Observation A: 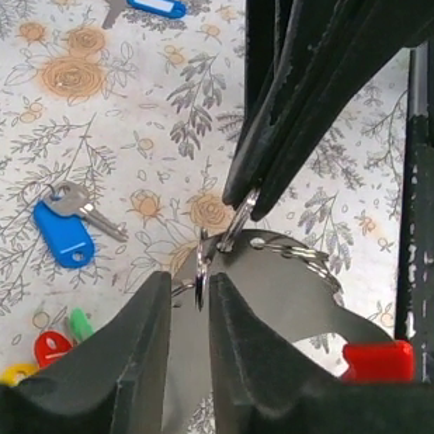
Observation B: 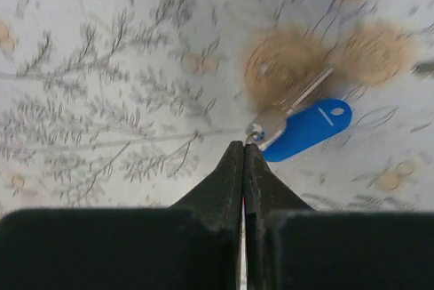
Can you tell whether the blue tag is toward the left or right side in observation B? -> Right
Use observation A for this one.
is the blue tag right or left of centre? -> Left
